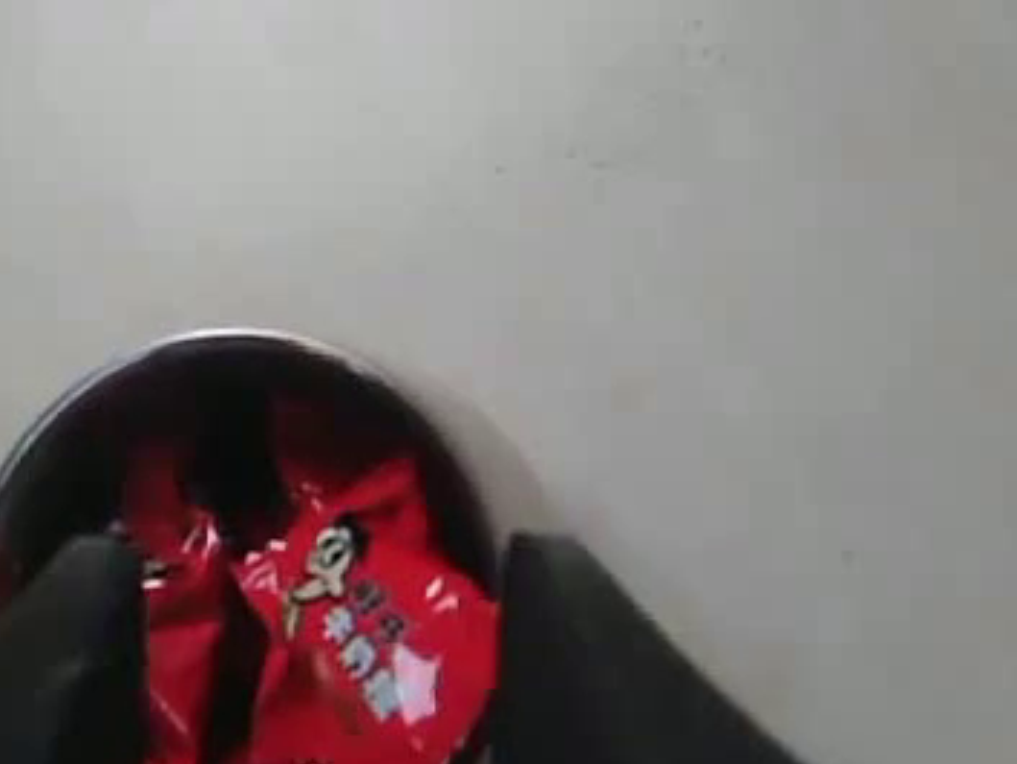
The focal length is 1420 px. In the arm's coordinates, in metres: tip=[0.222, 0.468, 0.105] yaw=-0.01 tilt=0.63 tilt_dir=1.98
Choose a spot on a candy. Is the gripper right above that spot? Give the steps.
Candy: at (370, 676)
Where the gripper would land: (436, 618)
Gap right in the picture ≈ -0.008 m
Gap up in the picture ≈ -0.007 m
Picture right, in the arm's axes = (cos(yaw), sin(yaw)) = (cos(-0.01), sin(-0.01)) = (1.000, -0.010)
Picture up, in the arm's axes = (-sin(yaw), cos(yaw)) = (0.010, 1.000)
Move = gap right × picture right + gap up × picture up = -0.008 × (1.000, -0.010) + (-0.007) × (0.010, 1.000) = (-0.008, -0.007) m
Goal = tip + move = (0.222, 0.468) + (-0.008, -0.007) = (0.214, 0.461) m
Distance to move = √((-0.008)² + (-0.007)²) = 0.011 m
Lined up (within 0.02 m)? 0.011 < 0.02, so yes
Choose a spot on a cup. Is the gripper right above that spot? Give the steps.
Cup: at (223, 347)
Where the gripper would land: (436, 618)
Gap right in the picture ≈ -0.024 m
Gap up in the picture ≈ 0.032 m
Picture right, in the arm's axes = (cos(yaw), sin(yaw)) = (cos(-0.01), sin(-0.01)) = (1.000, -0.010)
Picture up, in the arm's axes = (-sin(yaw), cos(yaw)) = (0.010, 1.000)
Move = gap right × picture right + gap up × picture up = -0.024 × (1.000, -0.010) + 0.032 × (0.010, 1.000) = (-0.024, 0.032) m
Goal = tip + move = (0.222, 0.468) + (-0.024, 0.032) = (0.198, 0.500) m
Distance to move = √((-0.024)² + 0.032²) = 0.040 m
Lined up (within 0.02 m)? 0.040 ≥ 0.02, so no
